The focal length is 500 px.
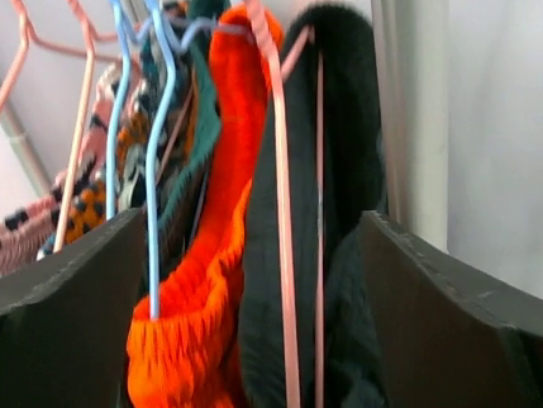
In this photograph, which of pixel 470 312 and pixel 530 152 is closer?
pixel 470 312

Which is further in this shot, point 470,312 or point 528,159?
point 528,159

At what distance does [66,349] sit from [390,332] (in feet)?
0.233

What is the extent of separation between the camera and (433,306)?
0.089 metres

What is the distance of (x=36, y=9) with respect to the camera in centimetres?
51.3

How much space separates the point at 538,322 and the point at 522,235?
13.55 inches

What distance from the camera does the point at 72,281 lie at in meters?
0.092

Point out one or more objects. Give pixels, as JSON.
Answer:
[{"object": "pink hanger", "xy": [285, 219]}, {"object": "orange shorts", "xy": [200, 371]}]

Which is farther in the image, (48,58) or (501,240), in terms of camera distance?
(48,58)

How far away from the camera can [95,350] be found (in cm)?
10.4

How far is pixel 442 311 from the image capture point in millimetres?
85

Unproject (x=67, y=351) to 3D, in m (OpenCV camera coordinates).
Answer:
(-0.039, 0.028, 0.090)

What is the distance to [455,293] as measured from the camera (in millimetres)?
84

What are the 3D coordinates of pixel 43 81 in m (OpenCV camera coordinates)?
(-0.273, -0.148, 0.552)

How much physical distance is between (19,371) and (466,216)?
1.283 feet

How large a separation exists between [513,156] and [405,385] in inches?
11.30

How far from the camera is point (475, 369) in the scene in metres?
0.075

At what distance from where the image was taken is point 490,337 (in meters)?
0.069
